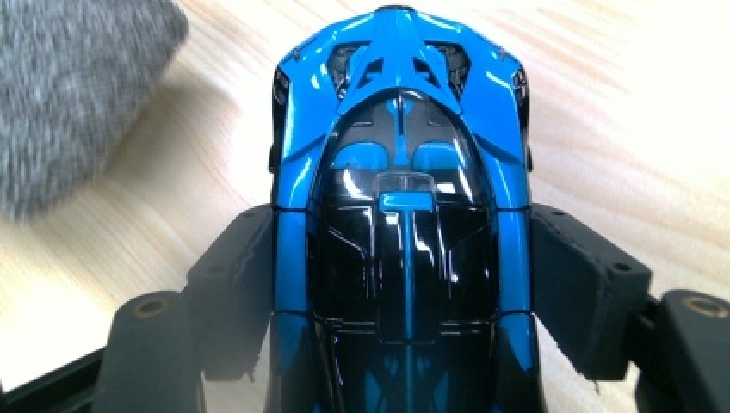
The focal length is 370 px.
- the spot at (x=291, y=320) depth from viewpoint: 0.078 m.
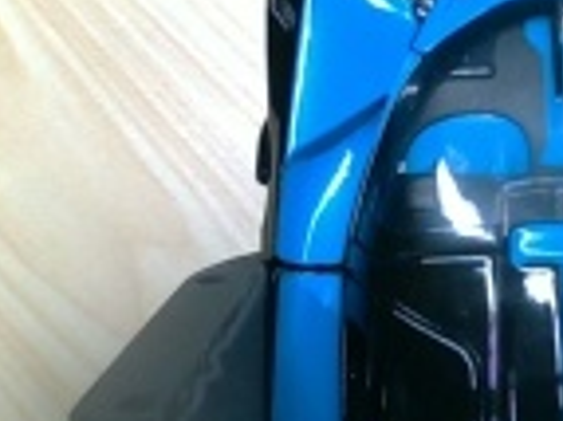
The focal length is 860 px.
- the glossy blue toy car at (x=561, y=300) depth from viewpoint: 0.075 m.
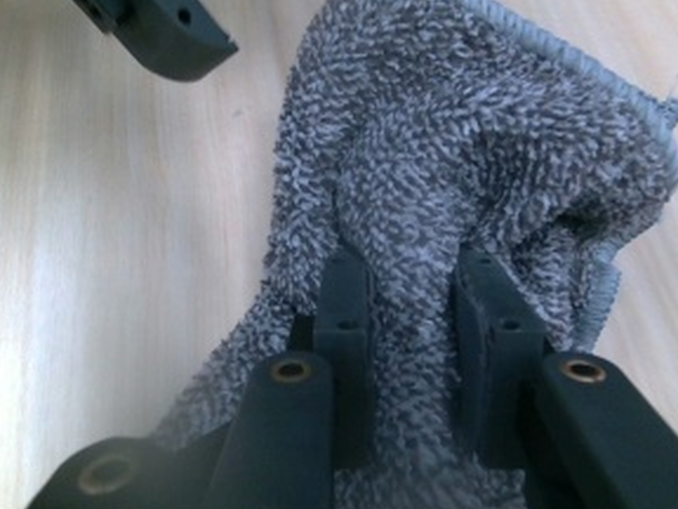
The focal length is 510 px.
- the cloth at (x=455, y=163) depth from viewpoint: 0.096 m.
